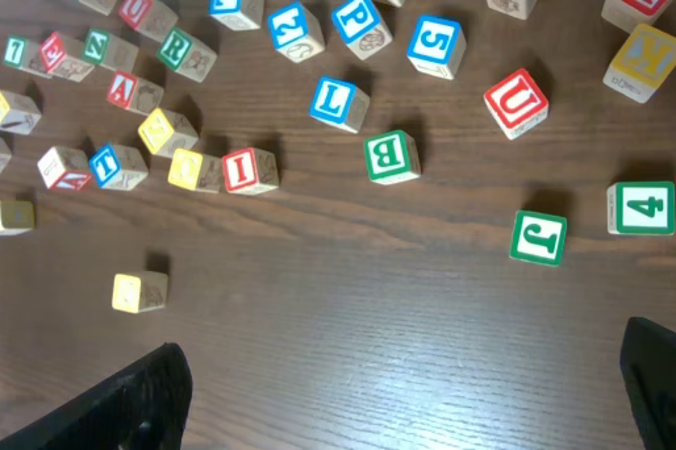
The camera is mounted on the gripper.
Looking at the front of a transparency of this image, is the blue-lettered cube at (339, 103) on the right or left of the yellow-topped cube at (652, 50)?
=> Left.
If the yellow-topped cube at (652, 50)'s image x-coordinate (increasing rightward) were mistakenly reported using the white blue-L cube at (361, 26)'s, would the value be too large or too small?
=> Too small.
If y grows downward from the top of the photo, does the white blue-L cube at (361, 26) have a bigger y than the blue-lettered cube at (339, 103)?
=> No.
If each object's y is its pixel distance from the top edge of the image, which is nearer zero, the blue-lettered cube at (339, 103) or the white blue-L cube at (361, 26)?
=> The white blue-L cube.
